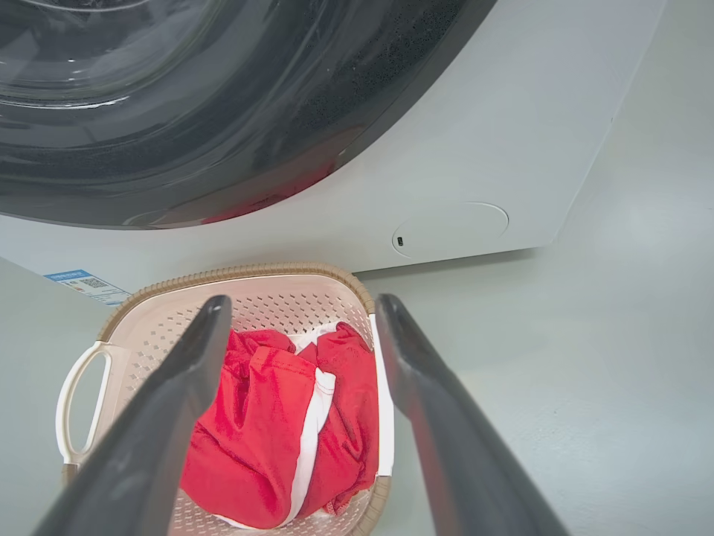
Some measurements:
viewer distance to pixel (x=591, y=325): 378 millimetres.
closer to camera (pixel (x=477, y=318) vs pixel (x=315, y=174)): Pixel (x=315, y=174).
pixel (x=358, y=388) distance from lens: 301 millimetres.
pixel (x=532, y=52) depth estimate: 236 millimetres.
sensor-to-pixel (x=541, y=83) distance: 254 millimetres.
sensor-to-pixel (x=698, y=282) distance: 372 millimetres.
